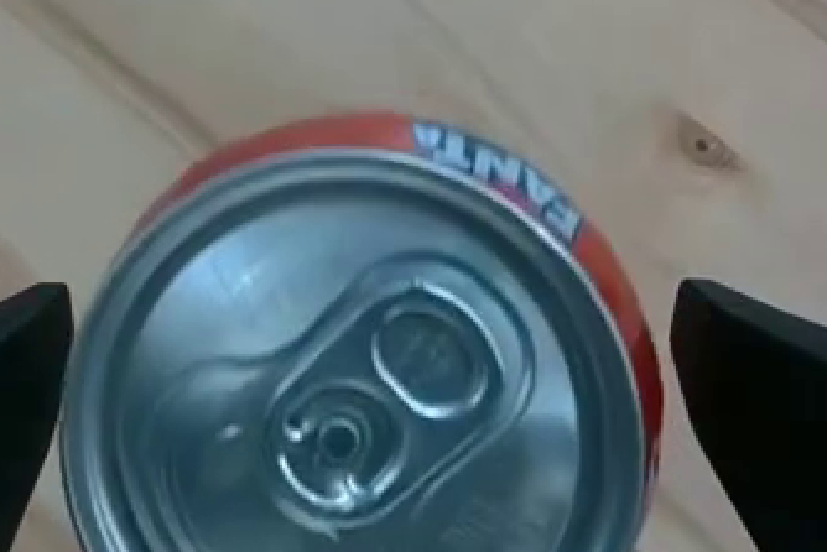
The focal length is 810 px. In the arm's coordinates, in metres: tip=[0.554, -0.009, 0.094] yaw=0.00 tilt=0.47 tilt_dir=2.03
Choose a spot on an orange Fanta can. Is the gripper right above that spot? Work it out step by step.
Orange Fanta can: pixel (365, 404)
Spot straight below the gripper: (393, 328)
Offset right in the picture ≈ 0.003 m
Offset up in the picture ≈ -0.003 m
Picture right, in the arm's axes = (cos(yaw), sin(yaw)) = (cos(0.00), sin(0.00)) = (1.000, 0.000)
Picture up, in the arm's axes = (-sin(yaw), cos(yaw)) = (0.000, 1.000)
Move = offset right · picture right + offset up · picture up = 0.003 · (1.000, 0.000) + (-0.003) · (0.000, 1.000) = (0.003, -0.003) m
Target = tip + move = (0.554, -0.009) + (0.003, -0.003) = (0.557, -0.012) m
Length of the move = √(0.003² + (-0.003)²) = 0.004 m
Lined up (within 0.02 m)? 0.004 < 0.02, so yes
